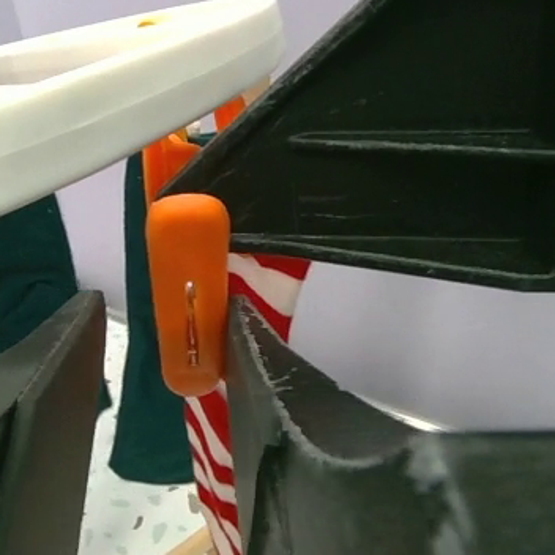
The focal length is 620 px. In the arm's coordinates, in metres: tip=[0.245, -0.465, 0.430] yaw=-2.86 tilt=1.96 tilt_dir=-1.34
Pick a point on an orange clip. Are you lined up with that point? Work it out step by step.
Orange clip: pixel (188, 294)
Going straight down, the gripper lands at: (163, 308)
Error right in the picture ≈ 0.007 m
Error up in the picture ≈ -0.015 m, ignoring height (the point only appears above the landing spot because of the viewpoint)
Picture right, in the arm's axes = (cos(yaw), sin(yaw)) = (cos(-2.86), sin(-2.86)) = (-0.961, -0.278)
Picture up, in the arm's axes = (-sin(yaw), cos(yaw)) = (0.278, -0.961)
Move = error right * picture right + error up * picture up = 0.007 * (-0.961, -0.278) + (-0.015) * (0.278, -0.961) = (-0.011, 0.012) m
Goal = tip + move = (0.245, -0.465) + (-0.011, 0.012) = (0.234, -0.453) m
Distance to move = sqrt((-0.011)^2 + 0.012^2) = 0.016 m
Lined up (within 0.02 m)? 0.016 < 0.02, so yes
